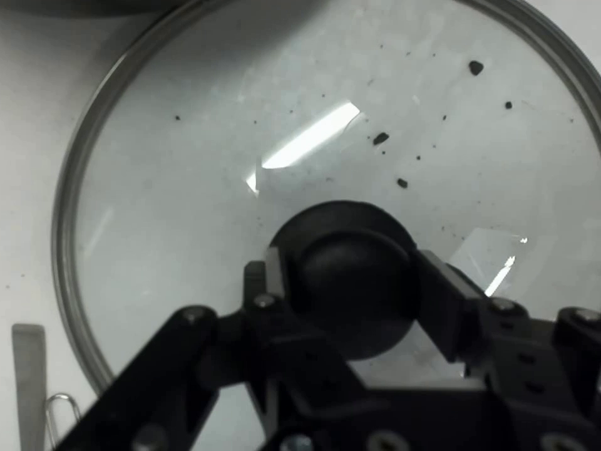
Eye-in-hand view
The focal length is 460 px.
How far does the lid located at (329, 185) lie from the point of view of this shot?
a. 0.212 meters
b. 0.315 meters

a.

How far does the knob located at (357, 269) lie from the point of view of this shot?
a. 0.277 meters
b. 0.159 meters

b.

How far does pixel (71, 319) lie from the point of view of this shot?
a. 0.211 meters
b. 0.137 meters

a.

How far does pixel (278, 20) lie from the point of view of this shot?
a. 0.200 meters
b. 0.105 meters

a.

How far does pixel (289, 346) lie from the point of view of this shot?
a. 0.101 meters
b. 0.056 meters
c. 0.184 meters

a.

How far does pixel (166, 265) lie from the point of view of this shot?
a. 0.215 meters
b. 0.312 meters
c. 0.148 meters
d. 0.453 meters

a.

